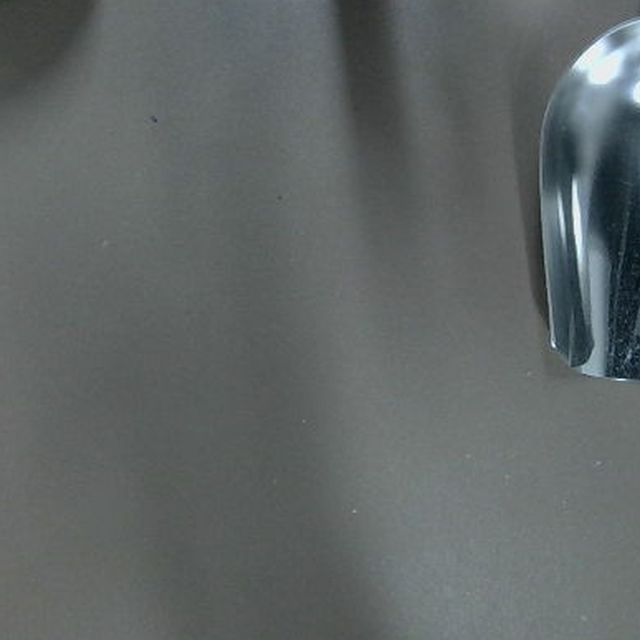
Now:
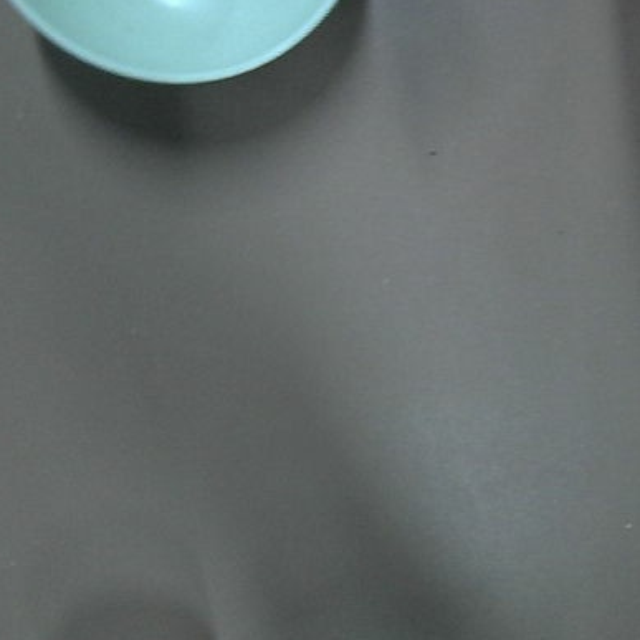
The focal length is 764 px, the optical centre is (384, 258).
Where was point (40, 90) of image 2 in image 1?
out of view
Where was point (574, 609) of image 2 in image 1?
[301, 604]
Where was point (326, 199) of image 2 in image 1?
[52, 162]
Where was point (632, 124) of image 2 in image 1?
[350, 95]
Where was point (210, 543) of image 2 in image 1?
out of view
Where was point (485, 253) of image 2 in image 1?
[206, 218]
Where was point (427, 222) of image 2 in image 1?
[149, 186]
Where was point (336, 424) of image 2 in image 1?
[55, 389]
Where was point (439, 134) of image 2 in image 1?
[162, 102]
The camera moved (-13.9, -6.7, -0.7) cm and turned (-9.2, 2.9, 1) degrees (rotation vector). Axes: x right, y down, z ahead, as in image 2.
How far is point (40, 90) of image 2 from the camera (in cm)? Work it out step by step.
Same point in image 1: out of view, so can't triangulate
Depth ~ 31.3 cm
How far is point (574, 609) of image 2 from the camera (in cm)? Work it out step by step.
Same point in image 1: (301, 604)
Lens distortion: small
With the camera's turn undone = (301, 604) rotated by (9.2, -2.9, -1) degrees = (272, 468)
Disparity in x = 272 - 574 = -302 px
Pixels from centre = 272 - 384 = -112 px
Depth = (focal length * move right - pixels from centre * move ahead) / disparity = (764 * (-13.9) - (-112) * (-0.7)) / (-302) = (-10619.6 - 78.4) / (-302) = -10698 / (-302) = 35.4 cm
